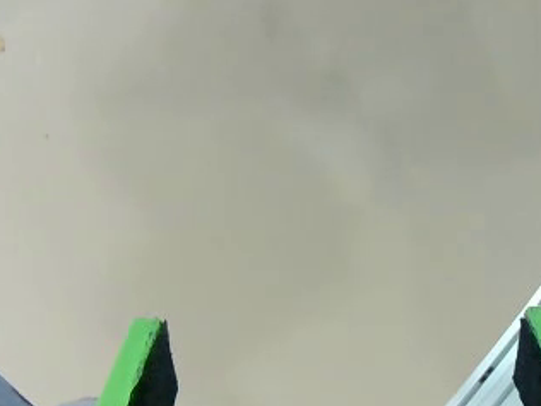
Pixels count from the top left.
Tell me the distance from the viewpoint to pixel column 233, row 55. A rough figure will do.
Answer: 48 centimeters
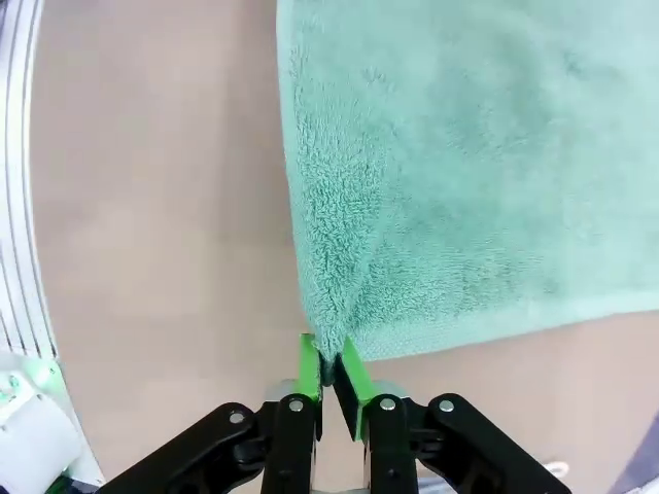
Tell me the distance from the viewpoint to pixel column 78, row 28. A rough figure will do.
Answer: 15 centimeters
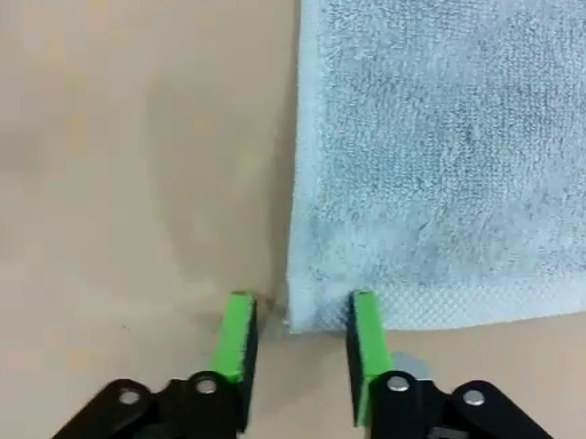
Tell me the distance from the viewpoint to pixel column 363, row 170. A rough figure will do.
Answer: 14 centimeters
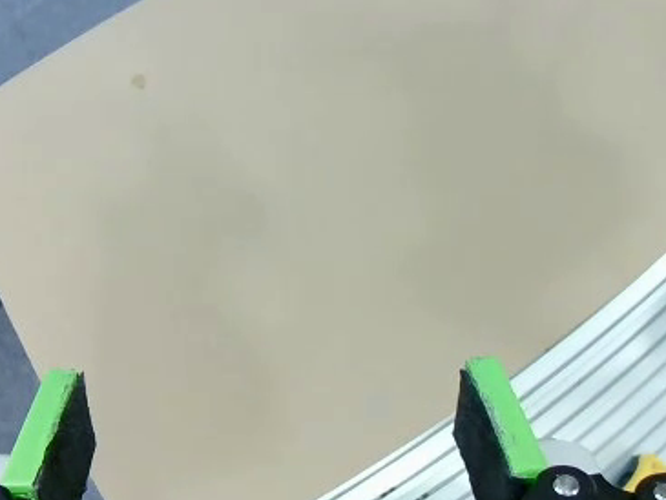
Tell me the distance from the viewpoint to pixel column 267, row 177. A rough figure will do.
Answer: 71 centimeters
